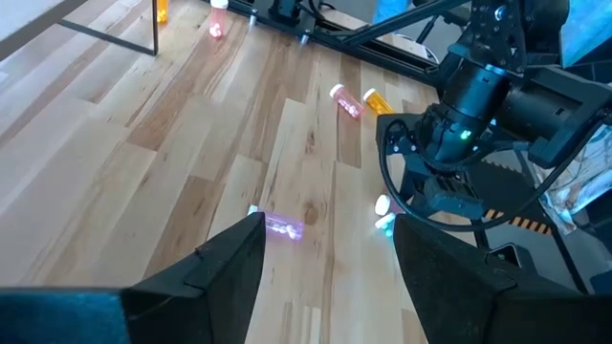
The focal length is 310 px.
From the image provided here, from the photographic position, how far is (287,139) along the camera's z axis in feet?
1.45

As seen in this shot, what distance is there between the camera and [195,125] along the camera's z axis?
0.40 meters

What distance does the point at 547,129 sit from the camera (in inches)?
11.55

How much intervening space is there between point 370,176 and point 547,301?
40.5 cm

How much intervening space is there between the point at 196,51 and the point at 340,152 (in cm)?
28.2

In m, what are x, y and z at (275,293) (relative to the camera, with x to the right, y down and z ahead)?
(-0.032, 0.121, 0.314)

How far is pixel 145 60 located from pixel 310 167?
28.5 centimetres

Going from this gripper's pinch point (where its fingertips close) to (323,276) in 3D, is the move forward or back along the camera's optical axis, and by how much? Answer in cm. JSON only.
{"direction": "forward", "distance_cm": 23.1}

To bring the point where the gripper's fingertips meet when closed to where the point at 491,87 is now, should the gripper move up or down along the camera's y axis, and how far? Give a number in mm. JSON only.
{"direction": "up", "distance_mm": 108}

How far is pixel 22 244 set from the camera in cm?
26.8

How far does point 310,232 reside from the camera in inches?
14.40

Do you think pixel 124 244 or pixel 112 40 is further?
pixel 112 40

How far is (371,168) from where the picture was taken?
1.516ft

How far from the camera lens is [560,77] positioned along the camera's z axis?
281 millimetres

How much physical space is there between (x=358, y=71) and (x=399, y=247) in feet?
1.85

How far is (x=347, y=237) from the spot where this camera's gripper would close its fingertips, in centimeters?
27.8

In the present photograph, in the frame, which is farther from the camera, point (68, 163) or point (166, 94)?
point (166, 94)

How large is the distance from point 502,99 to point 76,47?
538mm

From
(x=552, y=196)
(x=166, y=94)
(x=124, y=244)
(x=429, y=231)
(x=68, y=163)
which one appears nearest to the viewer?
(x=429, y=231)

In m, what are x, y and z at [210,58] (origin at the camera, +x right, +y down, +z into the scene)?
(-0.155, -0.185, 0.493)

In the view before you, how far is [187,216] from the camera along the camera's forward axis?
33.0 centimetres

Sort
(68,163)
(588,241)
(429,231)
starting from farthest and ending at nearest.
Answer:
1. (588,241)
2. (68,163)
3. (429,231)

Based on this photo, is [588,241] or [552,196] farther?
[552,196]

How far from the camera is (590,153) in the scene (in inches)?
81.38

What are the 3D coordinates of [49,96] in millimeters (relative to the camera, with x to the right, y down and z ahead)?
(-304, -93, 360)

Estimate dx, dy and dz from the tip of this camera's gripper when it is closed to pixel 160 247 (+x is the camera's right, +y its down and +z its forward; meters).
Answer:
(-0.156, 0.052, 0.194)

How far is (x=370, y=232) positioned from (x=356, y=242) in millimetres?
27
